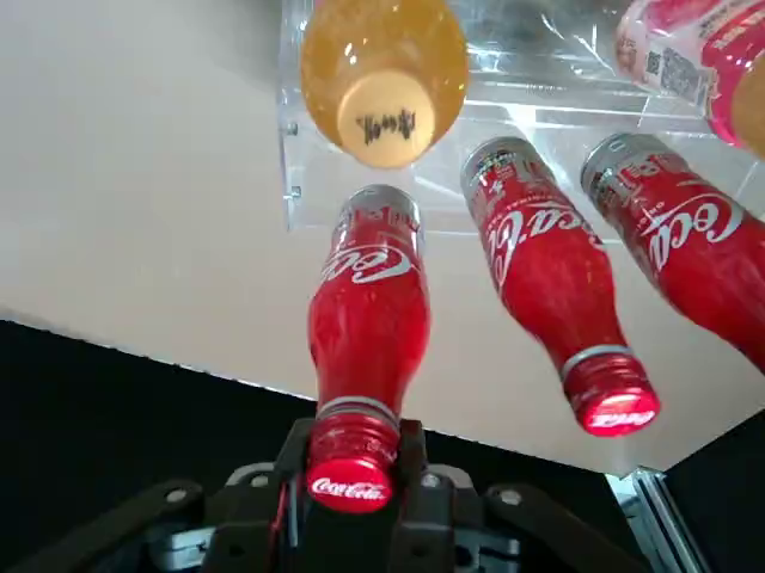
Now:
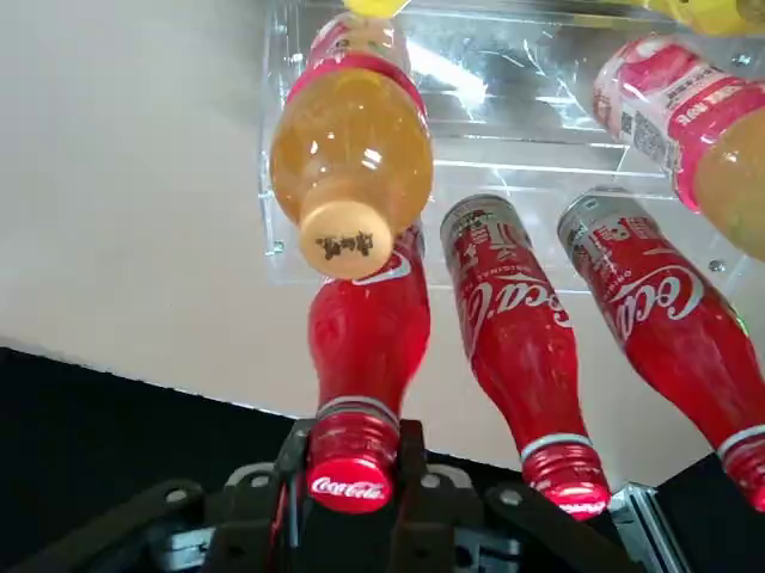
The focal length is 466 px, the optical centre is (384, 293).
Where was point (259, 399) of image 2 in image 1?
[266, 376]
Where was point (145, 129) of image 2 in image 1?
[154, 88]
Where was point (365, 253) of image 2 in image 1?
[406, 135]
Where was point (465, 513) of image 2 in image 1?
on the gripper
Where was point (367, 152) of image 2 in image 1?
[405, 47]
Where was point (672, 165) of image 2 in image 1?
[706, 93]
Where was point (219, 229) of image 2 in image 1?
[228, 196]
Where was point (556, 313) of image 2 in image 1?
[590, 236]
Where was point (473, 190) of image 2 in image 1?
[495, 135]
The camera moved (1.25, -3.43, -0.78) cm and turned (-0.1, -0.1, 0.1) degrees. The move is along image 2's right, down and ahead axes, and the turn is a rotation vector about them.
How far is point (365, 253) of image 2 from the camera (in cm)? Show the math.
Same point in image 1: (406, 135)
Lens distortion: small
Without the rotation = (406, 135) rotated by (0.1, 0.1, -0.1) degrees = (407, 134)
Shift in y = 134 - 253 = -119 px
Pixels from centre = 134 - 293 = -159 px
Depth = (focal length * move down - pixels from centre * move ahead) / shift = (466 * (-3.43) - (-159) * (-0.78)) / (-119) = (-1598.38 - 124.02) / (-119) = -1722.4 / (-119) = 14.5 cm
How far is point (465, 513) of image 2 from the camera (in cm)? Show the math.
Same point in image 1: it moves with the camera, so can't triangulate
Depth: about 10.0 cm
